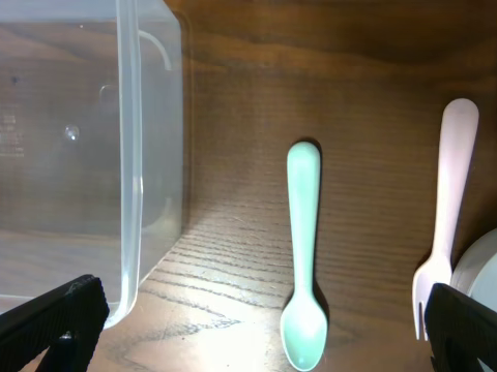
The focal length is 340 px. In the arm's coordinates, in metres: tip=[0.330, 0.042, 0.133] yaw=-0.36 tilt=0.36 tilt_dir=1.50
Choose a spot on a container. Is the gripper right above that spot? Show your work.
Container: pixel (58, 103)
Where the gripper would land: (283, 216)
Error right in the image ≈ -0.168 m
Error up in the image ≈ 0.080 m
Image right, in the arm's axes = (cos(yaw), sin(yaw)) = (cos(-0.36), sin(-0.36)) = (0.936, -0.352)
Image up, in the arm's axes = (-sin(yaw), cos(yaw)) = (0.352, 0.936)
Move = error right × image right + error up × image up = -0.168 × (0.936, -0.352) + 0.080 × (0.352, 0.936) = (-0.129, 0.134) m
Target = tip + move = (0.330, 0.042) + (-0.129, 0.134) = (0.201, 0.176) m
Length of the move = √((-0.129)² + 0.134²) = 0.186 m
Lined up (within 0.02 m)? 0.186 ≥ 0.02, so no
